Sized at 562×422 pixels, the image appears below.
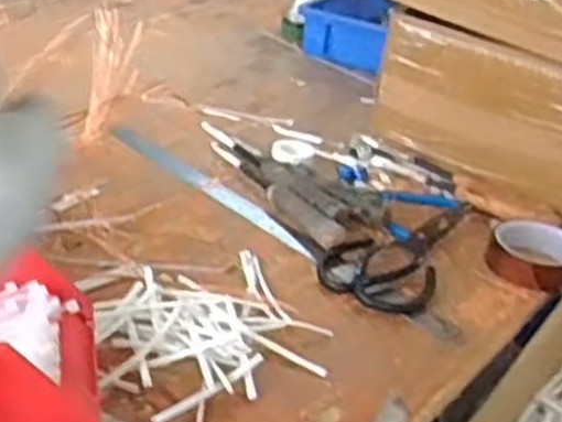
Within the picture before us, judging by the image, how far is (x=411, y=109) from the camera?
1058 millimetres

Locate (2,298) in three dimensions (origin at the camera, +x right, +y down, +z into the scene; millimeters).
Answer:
(-216, 67, 628)

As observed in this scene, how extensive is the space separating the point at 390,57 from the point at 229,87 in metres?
0.311

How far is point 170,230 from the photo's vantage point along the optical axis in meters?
0.898

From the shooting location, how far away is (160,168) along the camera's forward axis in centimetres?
98.8

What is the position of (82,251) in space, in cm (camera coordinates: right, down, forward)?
(-19.8, 4.0, 81.7)

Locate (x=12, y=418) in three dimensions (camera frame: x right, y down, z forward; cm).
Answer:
(-17.5, 13.5, 52.6)

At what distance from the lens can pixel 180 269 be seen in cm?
82.3

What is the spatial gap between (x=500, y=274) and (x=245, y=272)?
0.258m

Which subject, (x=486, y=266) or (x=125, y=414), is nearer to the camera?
(x=125, y=414)

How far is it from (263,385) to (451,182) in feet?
1.436

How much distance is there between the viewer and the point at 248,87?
128.4 cm

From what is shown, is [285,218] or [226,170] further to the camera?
[226,170]

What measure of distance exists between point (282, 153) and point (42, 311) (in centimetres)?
46.8

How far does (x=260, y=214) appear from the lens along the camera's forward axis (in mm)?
921

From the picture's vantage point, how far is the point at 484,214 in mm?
965

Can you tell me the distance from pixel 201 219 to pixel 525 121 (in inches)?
14.69

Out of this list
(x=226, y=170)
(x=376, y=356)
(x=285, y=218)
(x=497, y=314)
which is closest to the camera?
(x=376, y=356)

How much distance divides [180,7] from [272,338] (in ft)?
3.439

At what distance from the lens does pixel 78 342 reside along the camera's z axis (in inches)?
24.15

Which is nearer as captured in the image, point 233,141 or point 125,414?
point 125,414

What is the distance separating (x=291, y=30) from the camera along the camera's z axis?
4.785ft

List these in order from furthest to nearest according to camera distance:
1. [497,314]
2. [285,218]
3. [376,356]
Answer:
1. [285,218]
2. [497,314]
3. [376,356]
